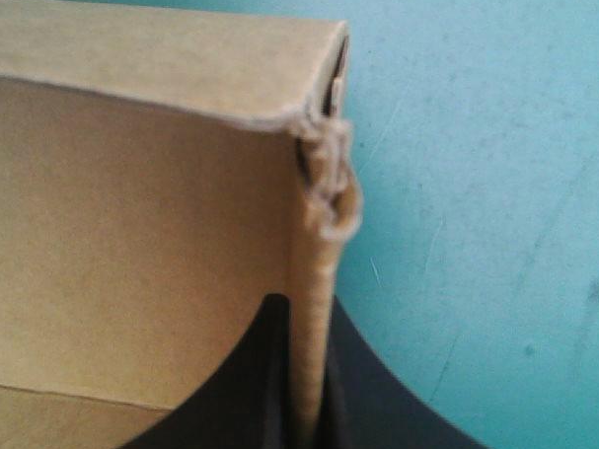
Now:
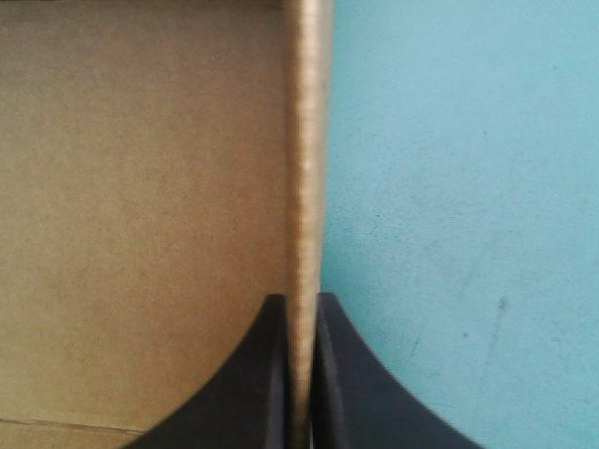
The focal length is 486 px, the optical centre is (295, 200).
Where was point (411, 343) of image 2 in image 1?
[431, 369]
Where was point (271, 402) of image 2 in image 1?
on the gripper
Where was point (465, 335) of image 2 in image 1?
[523, 348]
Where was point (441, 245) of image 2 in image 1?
[483, 192]
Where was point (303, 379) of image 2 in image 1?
moved
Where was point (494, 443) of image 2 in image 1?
out of view
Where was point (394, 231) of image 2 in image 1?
[393, 173]
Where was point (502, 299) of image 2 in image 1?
[592, 282]
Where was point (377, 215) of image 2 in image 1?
[359, 144]
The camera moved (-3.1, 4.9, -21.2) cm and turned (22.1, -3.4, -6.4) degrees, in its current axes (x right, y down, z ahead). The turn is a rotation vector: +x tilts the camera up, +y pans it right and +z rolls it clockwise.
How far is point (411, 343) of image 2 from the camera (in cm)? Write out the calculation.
In image 1: (431, 369)
Lens distortion: small
With the camera's turn undone = (431, 369) rotated by (-22.1, 3.4, 6.4) degrees = (466, 656)
Shift in y = 656 - 343 = 313 px
Pixels from centre = 656 - 200 = 456 px
Depth = (focal length * move down - pixels from centre * move ahead) / shift = (486 * 4.9 - 456 * (-21.2)) / 313 = (2381.4 - (-9667.2)) / 313 = 12048.6 / 313 = 38.5 cm
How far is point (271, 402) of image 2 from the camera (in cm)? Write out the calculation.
In image 1: it moves with the camera, so can't triangulate
Estimated depth: about 7.5 cm
